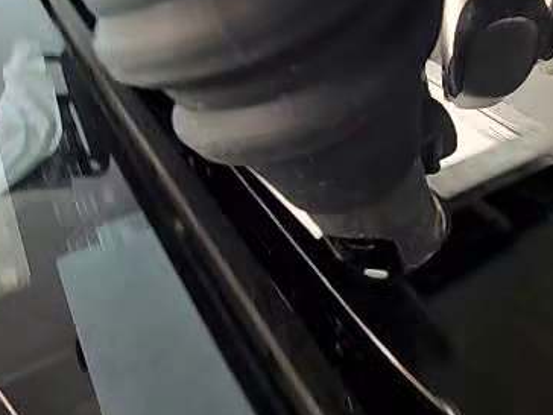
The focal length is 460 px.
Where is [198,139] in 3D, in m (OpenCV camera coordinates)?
(-0.012, -0.011, 0.074)

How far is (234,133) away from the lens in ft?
0.23

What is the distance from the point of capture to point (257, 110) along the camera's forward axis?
6.7 centimetres

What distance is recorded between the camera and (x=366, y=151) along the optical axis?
0.08 meters

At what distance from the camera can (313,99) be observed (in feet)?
0.21

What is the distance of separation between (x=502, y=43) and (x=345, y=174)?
0.05 meters

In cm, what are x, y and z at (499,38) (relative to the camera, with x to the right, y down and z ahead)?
(4.7, -3.6, 9.2)

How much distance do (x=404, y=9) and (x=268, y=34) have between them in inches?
0.80

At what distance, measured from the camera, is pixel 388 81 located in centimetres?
6.6

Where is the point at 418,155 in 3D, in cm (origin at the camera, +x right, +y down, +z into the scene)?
(3.0, -1.1, 9.3)

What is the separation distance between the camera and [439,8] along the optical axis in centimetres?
6.9

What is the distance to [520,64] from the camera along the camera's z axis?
98mm

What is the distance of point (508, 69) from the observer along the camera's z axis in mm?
99

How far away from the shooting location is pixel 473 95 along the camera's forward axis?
104 mm
